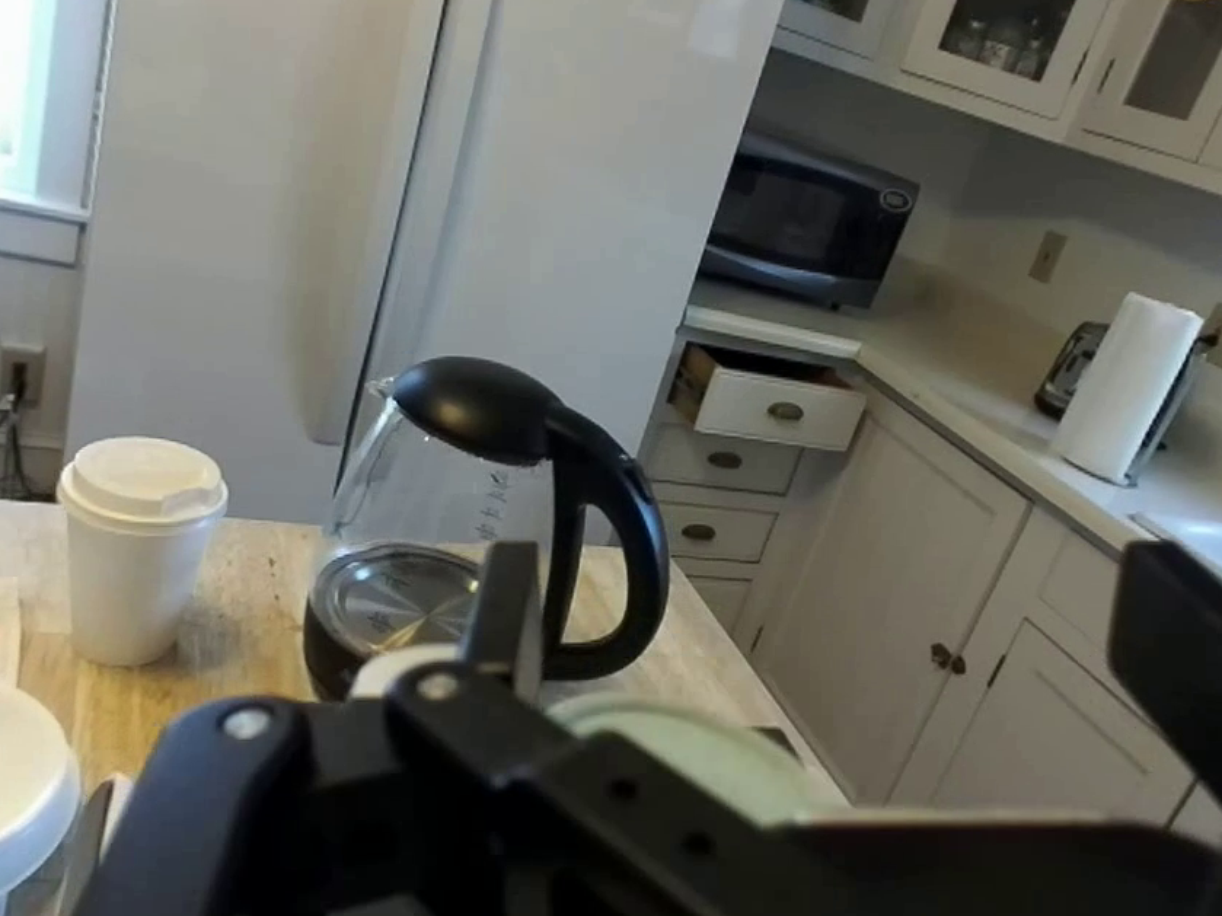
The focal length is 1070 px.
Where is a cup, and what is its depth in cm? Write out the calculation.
Position in the image: (140, 484)
Edges: (142, 437), (142, 663)
Apparent span = 663 - 437 = 226 px
Actual span ≈ 13.6 cm
Distance = focal length × actual span / apparent span = 1070 × 13.6 / 226 = 64.4 cm
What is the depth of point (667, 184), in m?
1.73
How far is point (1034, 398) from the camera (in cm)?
224.6
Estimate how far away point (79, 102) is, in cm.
205.4
